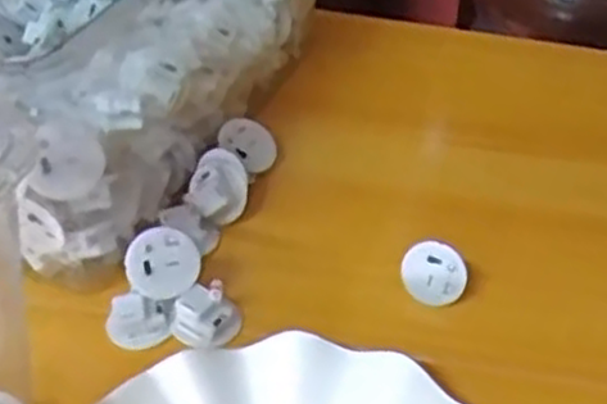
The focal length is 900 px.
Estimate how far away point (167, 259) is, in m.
0.413
